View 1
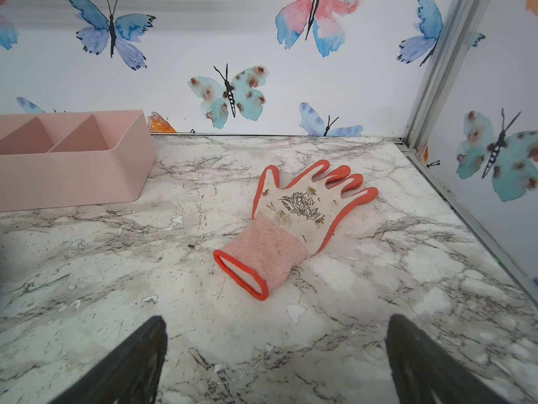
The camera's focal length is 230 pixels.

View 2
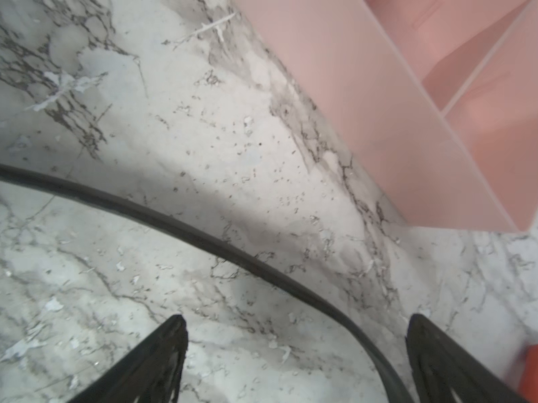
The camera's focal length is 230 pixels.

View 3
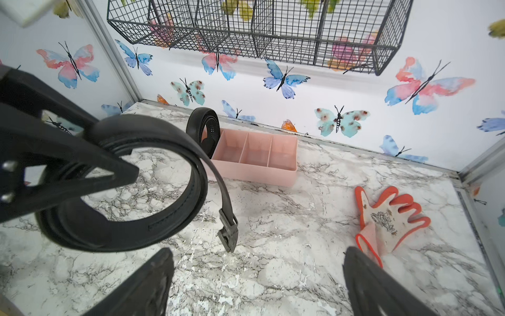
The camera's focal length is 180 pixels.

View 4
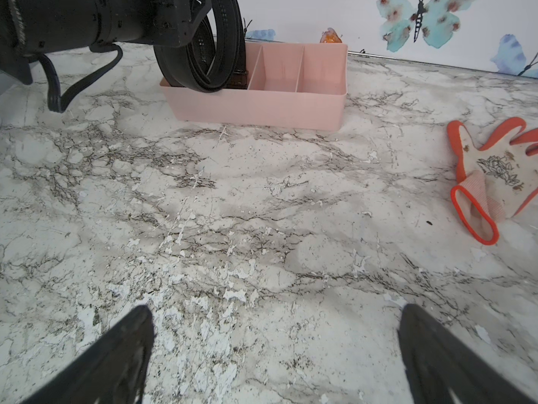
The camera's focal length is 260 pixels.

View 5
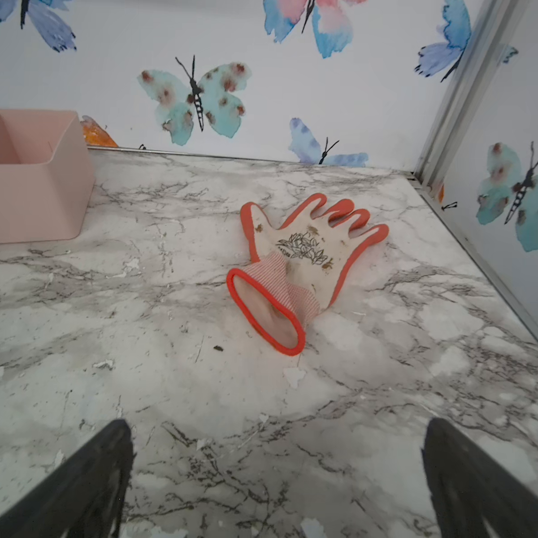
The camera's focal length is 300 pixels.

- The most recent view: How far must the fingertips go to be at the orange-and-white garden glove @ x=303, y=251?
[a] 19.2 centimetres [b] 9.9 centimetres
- [a] 19.2 centimetres
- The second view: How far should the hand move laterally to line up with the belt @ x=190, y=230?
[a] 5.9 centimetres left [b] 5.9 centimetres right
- [a] 5.9 centimetres left
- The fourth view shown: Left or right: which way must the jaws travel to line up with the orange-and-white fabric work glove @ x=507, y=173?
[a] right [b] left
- [a] right
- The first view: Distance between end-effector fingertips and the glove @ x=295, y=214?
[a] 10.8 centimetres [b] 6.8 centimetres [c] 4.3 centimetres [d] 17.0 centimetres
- [d] 17.0 centimetres
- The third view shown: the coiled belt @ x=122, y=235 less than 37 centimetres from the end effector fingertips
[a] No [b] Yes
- [b] Yes
